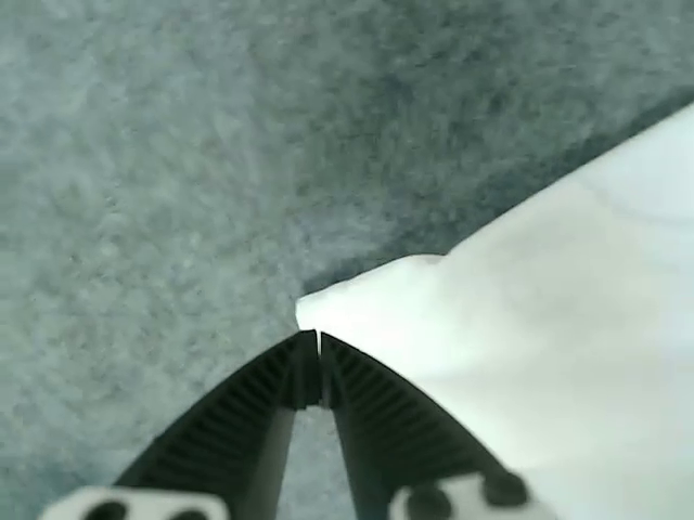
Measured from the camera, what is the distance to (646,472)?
17.0 centimetres

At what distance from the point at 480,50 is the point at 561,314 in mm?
93

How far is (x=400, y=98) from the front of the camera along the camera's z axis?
0.545ft

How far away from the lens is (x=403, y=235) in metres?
0.17

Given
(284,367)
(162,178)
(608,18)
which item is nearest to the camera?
(284,367)

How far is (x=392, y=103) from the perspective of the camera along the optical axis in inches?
6.56

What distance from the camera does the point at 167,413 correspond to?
0.648 feet

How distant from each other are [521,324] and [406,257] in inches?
1.81

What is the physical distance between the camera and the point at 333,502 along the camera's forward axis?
19.2 cm

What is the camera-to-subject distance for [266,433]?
9.5cm

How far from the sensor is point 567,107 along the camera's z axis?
159 mm

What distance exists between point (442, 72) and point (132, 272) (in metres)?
0.14

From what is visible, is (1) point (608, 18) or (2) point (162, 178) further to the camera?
(2) point (162, 178)

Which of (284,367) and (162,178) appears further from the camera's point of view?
(162,178)

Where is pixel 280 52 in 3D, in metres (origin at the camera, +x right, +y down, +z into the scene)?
(-0.022, -0.072, 0.169)

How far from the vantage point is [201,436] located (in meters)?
0.09

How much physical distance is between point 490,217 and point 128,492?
13.4 cm

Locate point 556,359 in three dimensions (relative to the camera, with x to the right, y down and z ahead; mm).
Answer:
(74, 34, 171)

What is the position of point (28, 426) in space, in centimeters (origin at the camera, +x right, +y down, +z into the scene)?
(-13.4, 7.0, 20.8)

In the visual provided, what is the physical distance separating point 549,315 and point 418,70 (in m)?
0.10

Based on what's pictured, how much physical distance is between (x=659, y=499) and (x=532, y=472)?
0.05m

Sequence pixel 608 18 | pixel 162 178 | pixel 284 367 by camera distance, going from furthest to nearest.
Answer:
pixel 162 178 → pixel 608 18 → pixel 284 367

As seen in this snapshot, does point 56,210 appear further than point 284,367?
Yes
